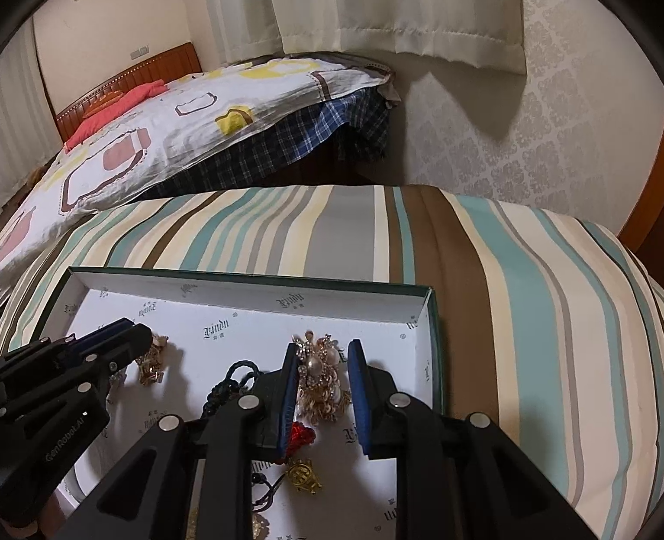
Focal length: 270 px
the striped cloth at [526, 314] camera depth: 141 mm
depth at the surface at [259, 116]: 509 mm
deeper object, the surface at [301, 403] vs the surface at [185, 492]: the surface at [301, 403]
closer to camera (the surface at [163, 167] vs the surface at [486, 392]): the surface at [486, 392]
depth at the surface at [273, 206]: 254 mm
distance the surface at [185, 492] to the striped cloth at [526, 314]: 198 mm
